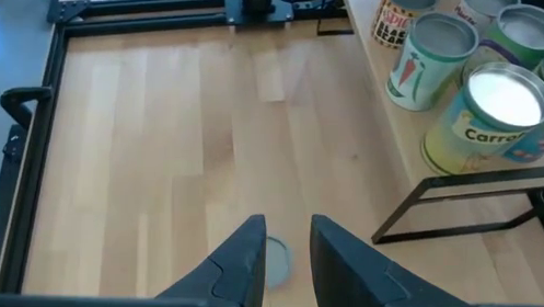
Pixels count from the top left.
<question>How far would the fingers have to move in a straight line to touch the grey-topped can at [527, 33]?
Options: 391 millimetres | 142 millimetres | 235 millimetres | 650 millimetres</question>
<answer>391 millimetres</answer>
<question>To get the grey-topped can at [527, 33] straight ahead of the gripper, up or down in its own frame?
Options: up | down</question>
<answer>up</answer>
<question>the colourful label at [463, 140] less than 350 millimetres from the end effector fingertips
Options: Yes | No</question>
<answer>Yes</answer>
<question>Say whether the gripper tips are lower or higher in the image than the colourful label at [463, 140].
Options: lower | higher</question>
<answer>lower</answer>
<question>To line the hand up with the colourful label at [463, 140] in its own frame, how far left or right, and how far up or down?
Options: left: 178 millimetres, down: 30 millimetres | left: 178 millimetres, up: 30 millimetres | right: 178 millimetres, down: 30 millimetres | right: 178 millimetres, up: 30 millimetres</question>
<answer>right: 178 millimetres, down: 30 millimetres</answer>
